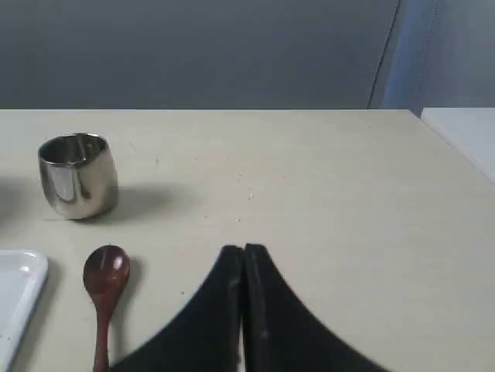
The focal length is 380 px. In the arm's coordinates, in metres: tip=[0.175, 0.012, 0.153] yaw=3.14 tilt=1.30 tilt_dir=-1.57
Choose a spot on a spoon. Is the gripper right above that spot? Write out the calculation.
Spoon: at (107, 266)
Going straight down, the gripper lands: below the picture
Offset right in the picture: about -0.118 m
Offset up in the picture: about 0.145 m
Picture right, in the arm's axes = (cos(yaw), sin(yaw)) = (cos(3.14), sin(3.14)) = (-1.000, 0.002)
Picture up, in the arm's axes = (-sin(yaw), cos(yaw)) = (-0.002, -1.000)
Move = offset right * picture right + offset up * picture up = -0.118 * (-1.000, 0.002) + 0.145 * (-0.002, -1.000) = (0.118, -0.145) m
Goal = tip + move = (0.175, 0.012) + (0.118, -0.145) = (0.293, -0.133) m
Length of the move = sqrt(0.118^2 + (-0.145)^2) = 0.187 m
Lined up (within 0.02 m)? 0.187 >= 0.02, so no
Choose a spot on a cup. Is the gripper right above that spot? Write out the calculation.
Cup: at (78, 172)
Going straight down, the gripper lands: below the picture
Offset right in the picture: about -0.160 m
Offset up in the picture: about 0.223 m
Picture right, in the arm's axes = (cos(yaw), sin(yaw)) = (cos(3.14), sin(3.14)) = (-1.000, 0.002)
Picture up, in the arm's axes = (-sin(yaw), cos(yaw)) = (-0.002, -1.000)
Move = offset right * picture right + offset up * picture up = -0.160 * (-1.000, 0.002) + 0.223 * (-0.002, -1.000) = (0.160, -0.223) m
Goal = tip + move = (0.175, 0.012) + (0.160, -0.223) = (0.335, -0.211) m
Length of the move = sqrt(0.160^2 + (-0.223)^2) = 0.274 m
Lined up (within 0.02 m)? 0.274 >= 0.02, so no
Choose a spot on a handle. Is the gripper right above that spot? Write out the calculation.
Handle: at (105, 321)
Going straight down, the gripper lands: below the picture
Offset right in the picture: about -0.106 m
Offset up in the picture: about 0.096 m
Picture right, in the arm's axes = (cos(yaw), sin(yaw)) = (cos(3.14), sin(3.14)) = (-1.000, 0.002)
Picture up, in the arm's axes = (-sin(yaw), cos(yaw)) = (-0.002, -1.000)
Move = offset right * picture right + offset up * picture up = -0.106 * (-1.000, 0.002) + 0.096 * (-0.002, -1.000) = (0.106, -0.096) m
Goal = tip + move = (0.175, 0.012) + (0.106, -0.096) = (0.281, -0.084) m
Length of the move = sqrt(0.106^2 + (-0.096)^2) = 0.143 m
Lined up (within 0.02 m)? 0.143 >= 0.02, so no
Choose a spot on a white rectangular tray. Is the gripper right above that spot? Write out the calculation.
White rectangular tray: at (23, 267)
Going straight down, the gripper lands: below the picture
Offset right in the picture: about -0.198 m
Offset up in the picture: about 0.153 m
Picture right, in the arm's axes = (cos(yaw), sin(yaw)) = (cos(3.14), sin(3.14)) = (-1.000, 0.002)
Picture up, in the arm's axes = (-sin(yaw), cos(yaw)) = (-0.002, -1.000)
Move = offset right * picture right + offset up * picture up = -0.198 * (-1.000, 0.002) + 0.153 * (-0.002, -1.000) = (0.198, -0.153) m
Goal = tip + move = (0.175, 0.012) + (0.198, -0.153) = (0.373, -0.141) m
Length of the move = sqrt(0.198^2 + (-0.153)^2) = 0.250 m
Lined up (within 0.02 m)? 0.250 >= 0.02, so no
